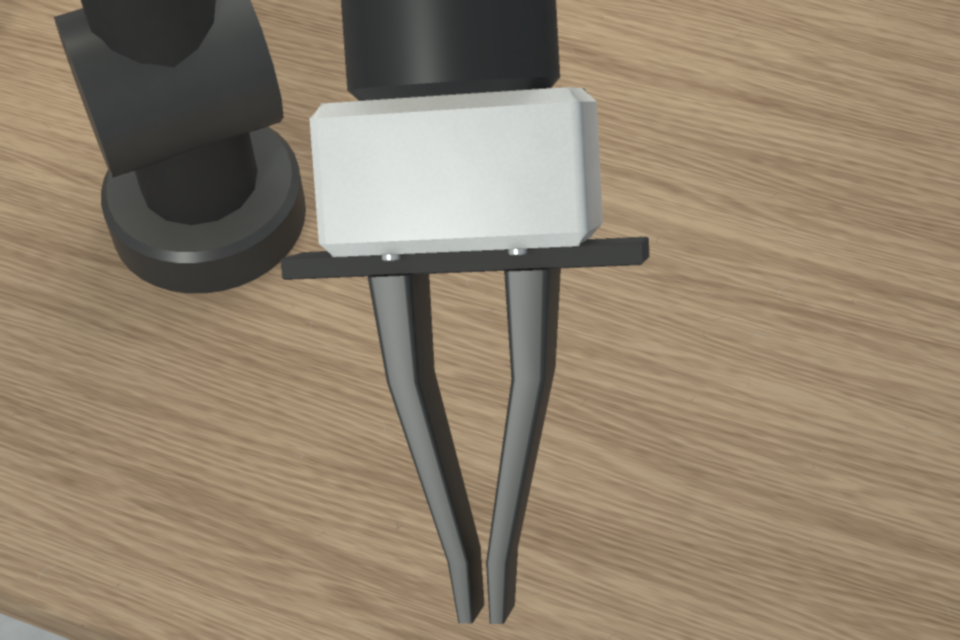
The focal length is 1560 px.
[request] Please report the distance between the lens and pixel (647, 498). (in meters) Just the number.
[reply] 0.767
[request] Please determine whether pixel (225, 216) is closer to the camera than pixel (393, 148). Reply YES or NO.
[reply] NO
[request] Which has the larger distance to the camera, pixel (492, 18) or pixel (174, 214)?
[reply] pixel (174, 214)
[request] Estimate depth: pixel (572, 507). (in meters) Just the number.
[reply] 0.766
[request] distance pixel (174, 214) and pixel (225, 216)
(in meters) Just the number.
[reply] 0.027
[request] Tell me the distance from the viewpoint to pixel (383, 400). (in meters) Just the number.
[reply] 0.806
